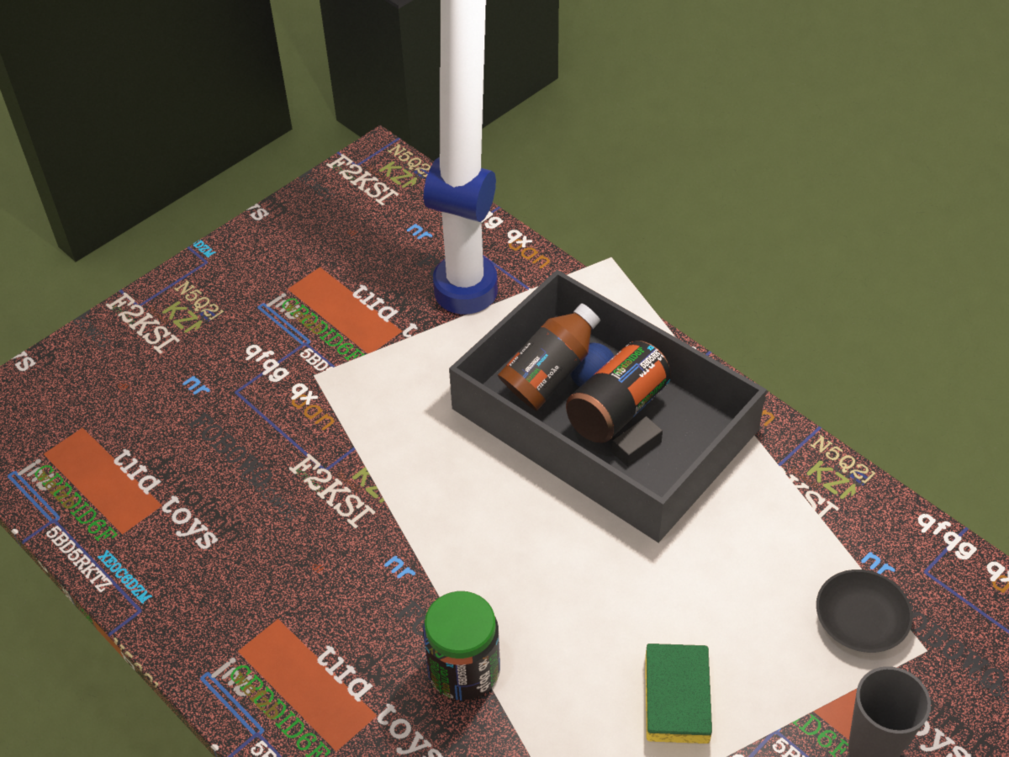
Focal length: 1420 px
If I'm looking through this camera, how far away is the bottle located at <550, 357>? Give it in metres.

1.61 m

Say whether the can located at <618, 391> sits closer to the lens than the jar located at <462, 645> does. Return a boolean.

false

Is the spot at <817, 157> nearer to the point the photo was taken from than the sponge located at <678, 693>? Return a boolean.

false

